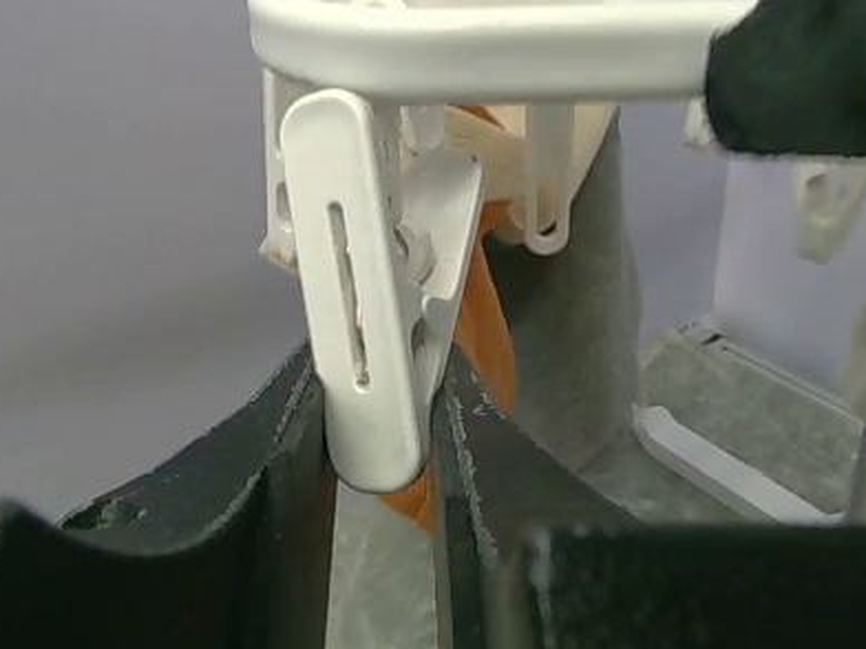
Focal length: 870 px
**The white clip seen at [385, 219] is how far from the camera, in cm? No need to be exact.**
12

**The length of the white clip seen at [385, 219] is what, in cm? No need to be exact.**
5

